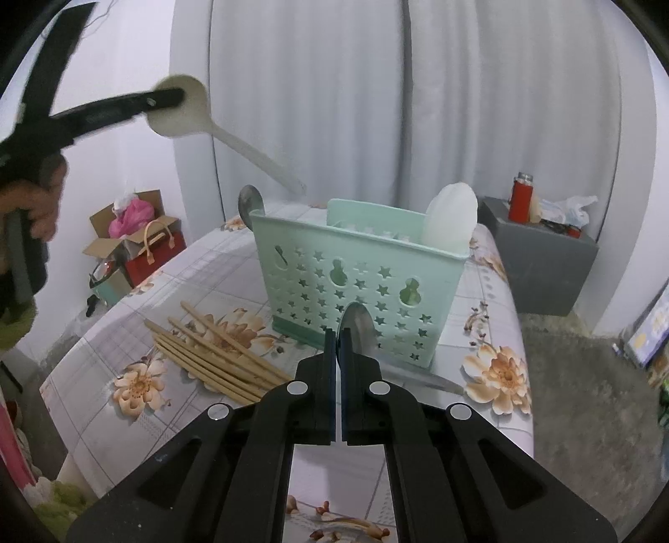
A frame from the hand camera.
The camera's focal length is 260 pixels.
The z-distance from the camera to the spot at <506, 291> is 354 millimetres.
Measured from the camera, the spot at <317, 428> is 64 millimetres away.
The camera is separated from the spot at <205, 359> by 247 millimetres.
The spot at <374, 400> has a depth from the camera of 72 millimetres.
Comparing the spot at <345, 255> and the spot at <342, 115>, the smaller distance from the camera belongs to the spot at <345, 255>.
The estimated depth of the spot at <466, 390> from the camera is 212 millimetres.
